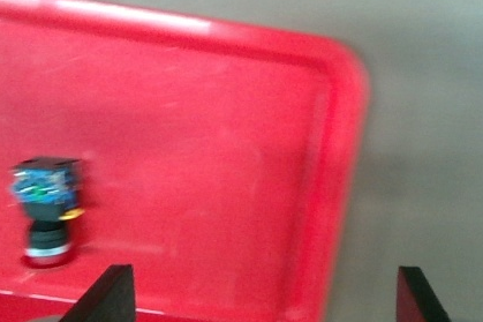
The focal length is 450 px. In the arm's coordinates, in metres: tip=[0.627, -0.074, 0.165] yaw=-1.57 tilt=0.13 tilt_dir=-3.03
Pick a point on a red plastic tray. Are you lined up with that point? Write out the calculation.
Red plastic tray: at (212, 130)
Spot straight below the gripper: (276, 158)
Gap right in the image ≈ -0.046 m
Gap up in the image ≈ 0.022 m
Image right, in the arm's axes = (cos(yaw), sin(yaw)) = (cos(-1.57), sin(-1.57)) = (0.001, -1.000)
Image up, in the arm's axes = (-sin(yaw), cos(yaw)) = (1.000, 0.001)
Move = gap right × image right + gap up × image up = -0.046 × (0.001, -1.000) + 0.022 × (1.000, 0.001) = (0.022, 0.046) m
New position = tip + move = (0.627, -0.074) + (0.022, 0.046) = (0.649, -0.028) m
Length of the move = √(0.022² + 0.046²) = 0.051 m
Lined up (within 0.02 m)? 0.051 ≥ 0.02, so no
